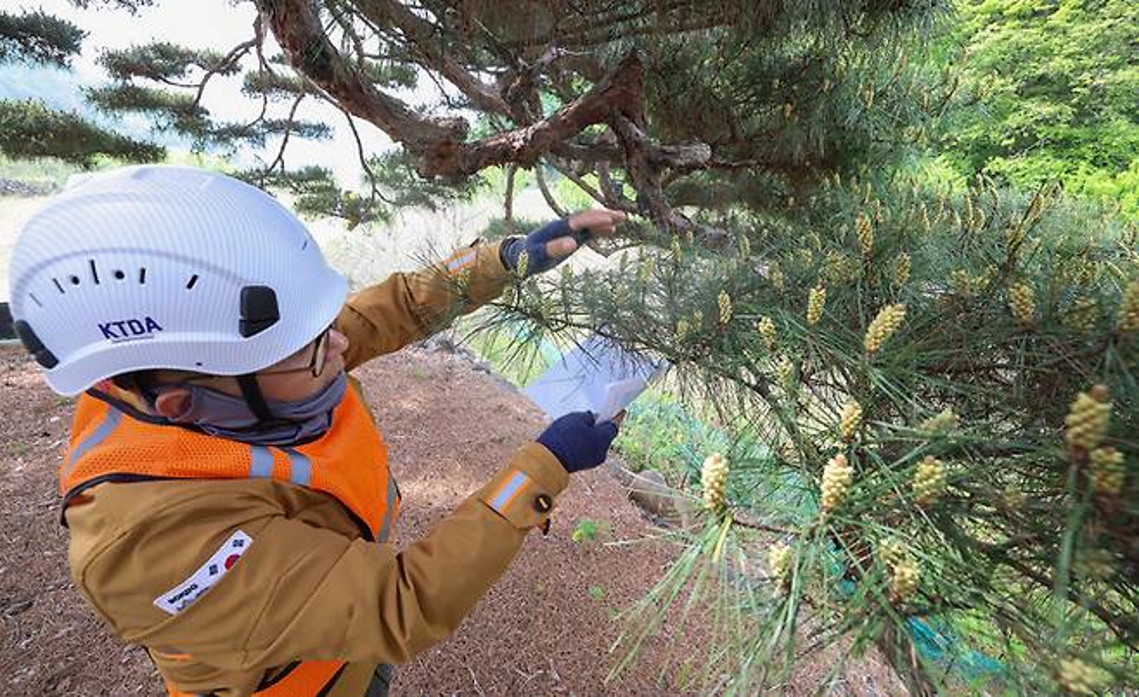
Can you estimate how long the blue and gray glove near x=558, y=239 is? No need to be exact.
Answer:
about 7 inches
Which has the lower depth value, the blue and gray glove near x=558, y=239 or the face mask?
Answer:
the face mask
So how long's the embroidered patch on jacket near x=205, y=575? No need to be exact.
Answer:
about 3 inches
